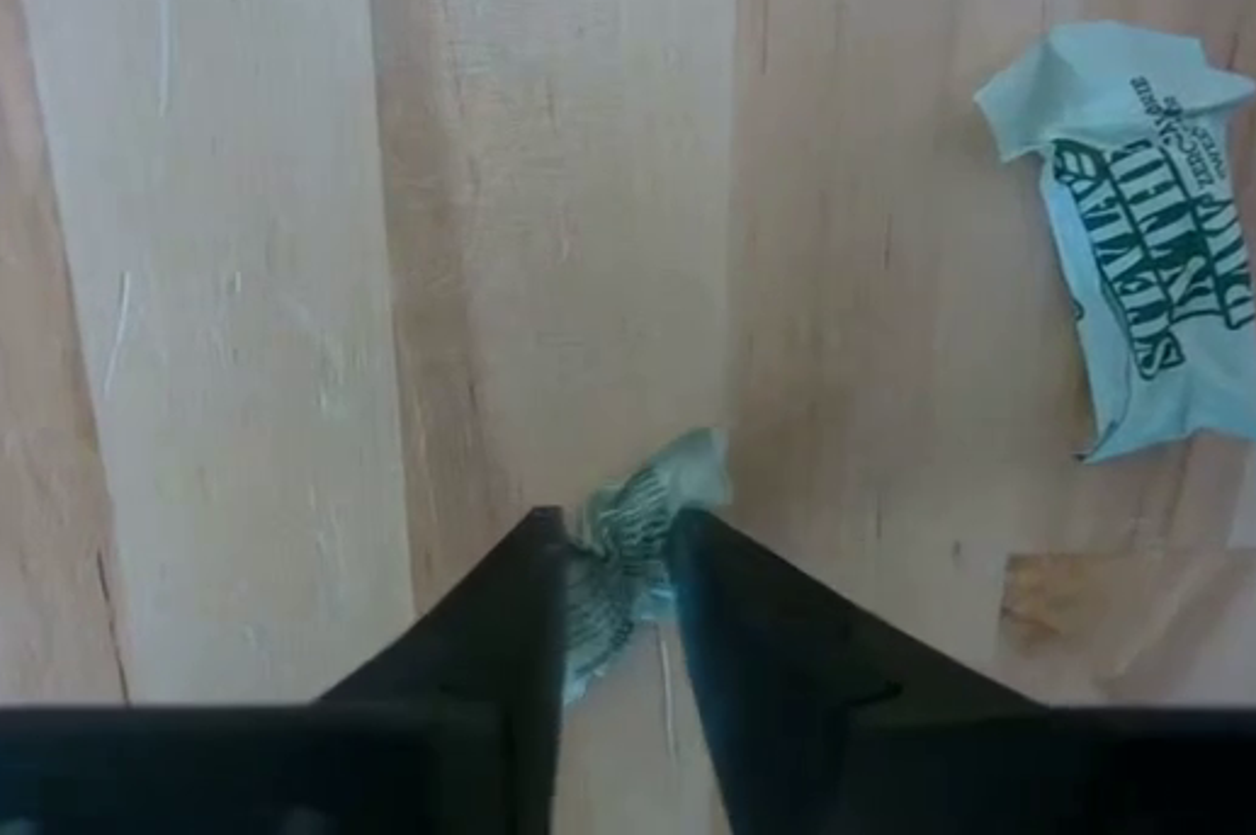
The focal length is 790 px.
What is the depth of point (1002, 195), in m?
0.106
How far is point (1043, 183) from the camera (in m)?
0.103
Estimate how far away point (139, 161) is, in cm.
10.3
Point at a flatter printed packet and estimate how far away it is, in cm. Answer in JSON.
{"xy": [1113, 103], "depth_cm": 9.6}
